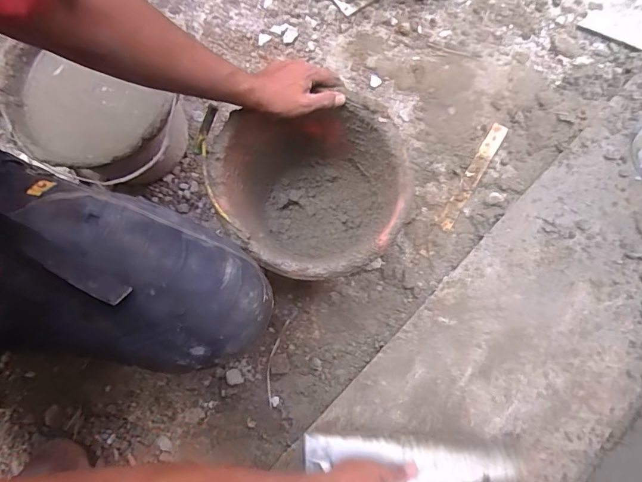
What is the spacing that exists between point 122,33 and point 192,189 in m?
0.38

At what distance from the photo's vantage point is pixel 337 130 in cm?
67.2

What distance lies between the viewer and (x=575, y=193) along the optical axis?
2.280ft

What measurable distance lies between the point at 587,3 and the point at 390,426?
0.93m

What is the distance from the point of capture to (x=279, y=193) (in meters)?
0.74

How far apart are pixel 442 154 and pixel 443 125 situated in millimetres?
58

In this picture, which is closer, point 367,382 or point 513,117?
point 367,382

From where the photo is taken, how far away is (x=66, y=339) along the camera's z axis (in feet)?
1.44

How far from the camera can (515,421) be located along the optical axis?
58.2cm

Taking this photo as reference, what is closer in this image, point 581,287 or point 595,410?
point 595,410

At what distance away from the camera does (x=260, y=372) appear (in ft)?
2.21

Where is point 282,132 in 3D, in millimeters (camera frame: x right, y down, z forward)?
(-68, -192, 712)

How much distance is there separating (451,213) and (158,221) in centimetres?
51.4

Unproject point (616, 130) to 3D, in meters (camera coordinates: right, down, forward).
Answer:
(0.544, -0.202, 0.741)

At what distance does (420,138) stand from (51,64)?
0.64 meters

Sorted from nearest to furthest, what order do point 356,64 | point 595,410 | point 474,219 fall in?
point 595,410, point 474,219, point 356,64

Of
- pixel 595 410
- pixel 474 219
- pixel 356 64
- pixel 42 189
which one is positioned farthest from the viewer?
pixel 356 64

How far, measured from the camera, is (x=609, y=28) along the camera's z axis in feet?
2.71

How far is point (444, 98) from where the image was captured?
79.6 cm

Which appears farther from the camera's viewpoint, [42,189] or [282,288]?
[282,288]

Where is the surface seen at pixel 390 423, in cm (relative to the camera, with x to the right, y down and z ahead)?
(10.2, 26.8, 59.2)

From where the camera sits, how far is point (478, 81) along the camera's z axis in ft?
2.69

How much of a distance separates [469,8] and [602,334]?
70.2 cm
